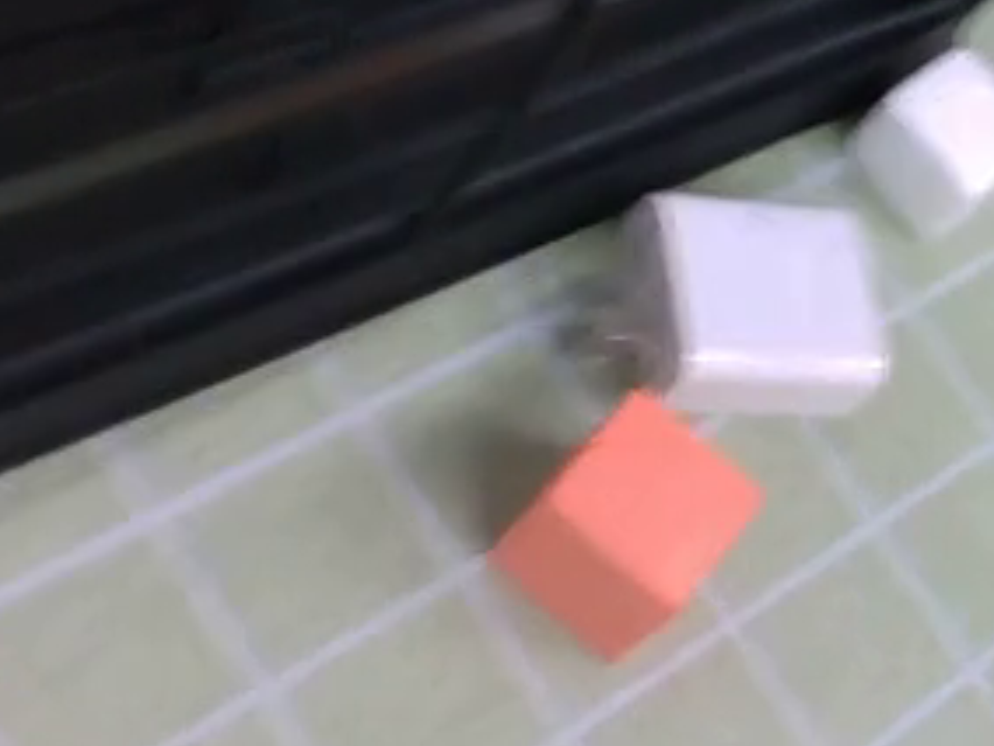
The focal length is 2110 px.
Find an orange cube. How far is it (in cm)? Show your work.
Location: (617, 541)
Edge pixels: (555, 614), (705, 442)
Size in pixels = √((705 − 555)² + (614 − 442)²) = 228 px
Actual size ≈ 4.8 cm
Depth = focal length × actual size ÷ size in pixels = 2110 × 4.8 ÷ 228 = 44.4 cm
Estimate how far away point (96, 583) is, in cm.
41.0
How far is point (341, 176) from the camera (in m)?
0.441
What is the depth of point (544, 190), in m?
0.468
